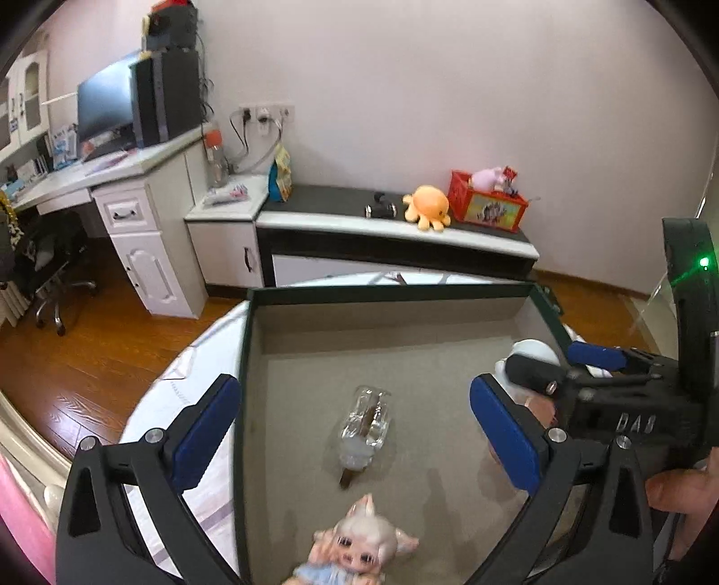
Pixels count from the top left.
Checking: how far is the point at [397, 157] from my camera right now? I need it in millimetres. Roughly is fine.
1108mm
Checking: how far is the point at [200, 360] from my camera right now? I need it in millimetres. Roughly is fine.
215mm
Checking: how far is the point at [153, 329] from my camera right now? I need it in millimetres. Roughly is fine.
1026mm
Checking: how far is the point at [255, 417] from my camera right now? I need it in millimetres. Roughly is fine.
176mm
